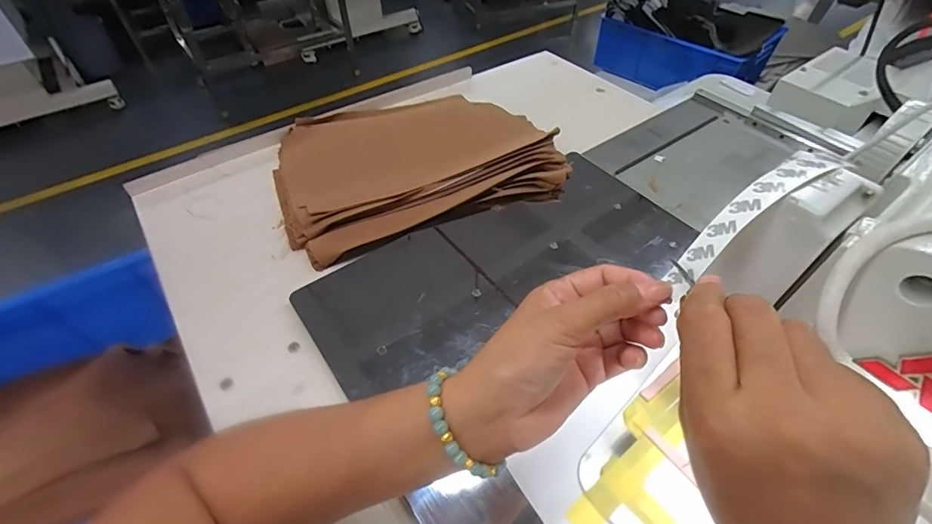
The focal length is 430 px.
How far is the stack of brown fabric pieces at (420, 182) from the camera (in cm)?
63.4
